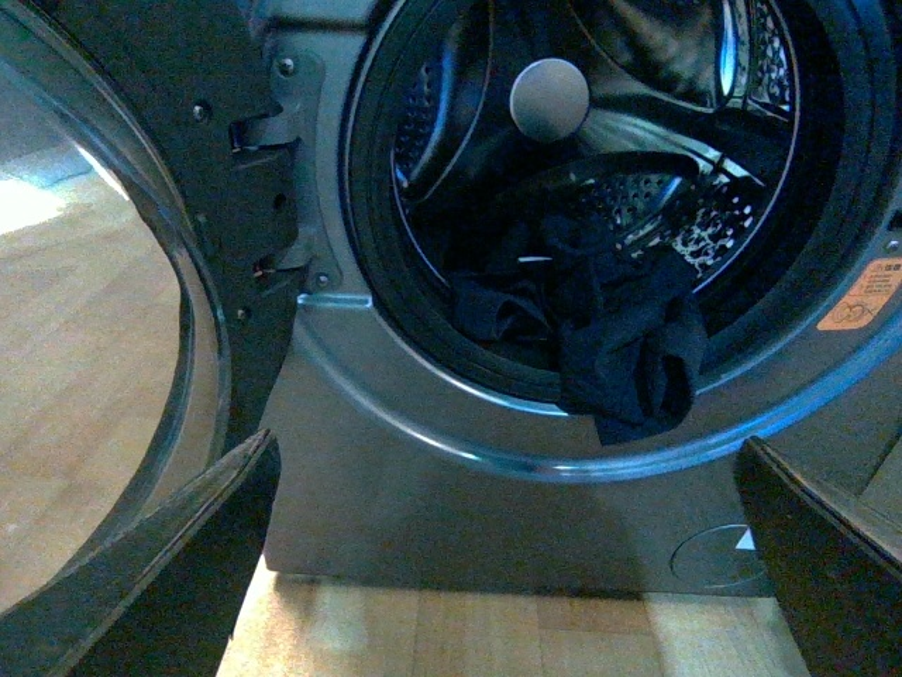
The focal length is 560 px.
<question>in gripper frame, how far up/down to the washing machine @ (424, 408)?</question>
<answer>down: 21.9 cm</answer>
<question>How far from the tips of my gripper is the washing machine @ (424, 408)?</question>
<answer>38.2 cm</answer>
